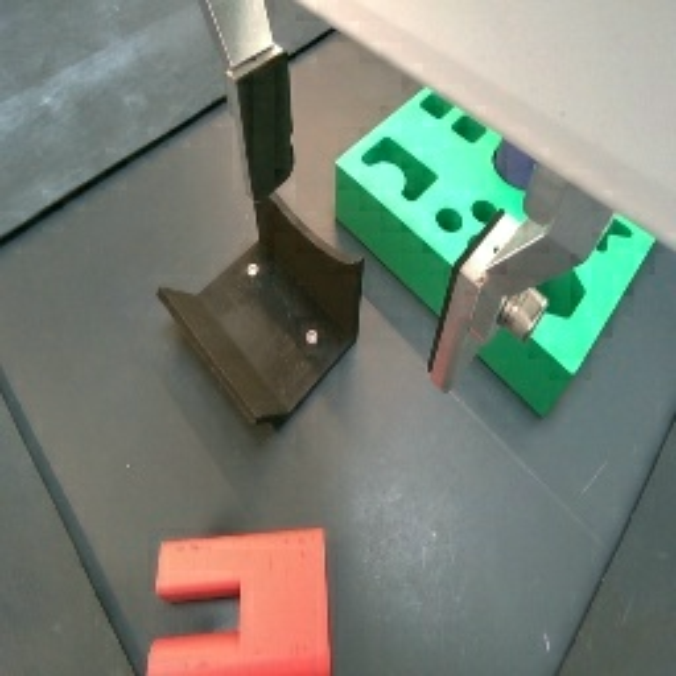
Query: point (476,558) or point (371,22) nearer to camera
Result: Looks like point (371,22).
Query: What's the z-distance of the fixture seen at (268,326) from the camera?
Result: I'd say 34.2 centimeters.
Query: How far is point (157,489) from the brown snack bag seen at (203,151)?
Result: I don't see any brown snack bag in this image.
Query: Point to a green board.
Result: (418,233)
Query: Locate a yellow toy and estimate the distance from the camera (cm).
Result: I'd need a view that shows the yellow toy, and this one doesn't.
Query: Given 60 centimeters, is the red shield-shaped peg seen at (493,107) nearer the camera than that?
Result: I can't spot any red shield-shaped peg.
